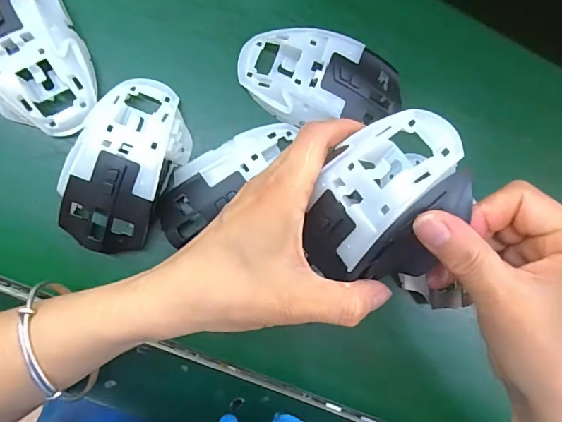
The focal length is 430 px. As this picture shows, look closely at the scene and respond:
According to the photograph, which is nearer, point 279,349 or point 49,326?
point 49,326

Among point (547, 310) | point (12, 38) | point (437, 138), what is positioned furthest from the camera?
point (12, 38)

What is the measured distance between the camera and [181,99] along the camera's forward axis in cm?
30.2

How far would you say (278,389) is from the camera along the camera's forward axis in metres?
0.314

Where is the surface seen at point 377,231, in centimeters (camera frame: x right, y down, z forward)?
(4.5, 0.9, 19.9)

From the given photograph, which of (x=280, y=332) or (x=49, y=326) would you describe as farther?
(x=280, y=332)

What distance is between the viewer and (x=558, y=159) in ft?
1.113

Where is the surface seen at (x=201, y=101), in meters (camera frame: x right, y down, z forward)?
(-0.056, -0.077, 0.304)

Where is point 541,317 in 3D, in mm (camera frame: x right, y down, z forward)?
(111, 45, 179)

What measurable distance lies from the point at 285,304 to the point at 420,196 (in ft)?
0.262

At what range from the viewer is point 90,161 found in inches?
10.55

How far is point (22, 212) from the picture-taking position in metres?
0.290

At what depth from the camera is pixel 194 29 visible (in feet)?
1.006

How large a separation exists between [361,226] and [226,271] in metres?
0.067

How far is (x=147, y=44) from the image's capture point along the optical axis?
303 mm

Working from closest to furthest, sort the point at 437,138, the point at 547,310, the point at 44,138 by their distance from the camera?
the point at 547,310 < the point at 437,138 < the point at 44,138

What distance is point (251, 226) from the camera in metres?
0.204

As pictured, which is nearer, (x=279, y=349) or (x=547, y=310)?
(x=547, y=310)

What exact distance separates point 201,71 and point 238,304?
0.596 ft

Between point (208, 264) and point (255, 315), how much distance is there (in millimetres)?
32

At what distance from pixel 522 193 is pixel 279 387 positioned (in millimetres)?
214

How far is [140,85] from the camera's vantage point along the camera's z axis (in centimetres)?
29.3
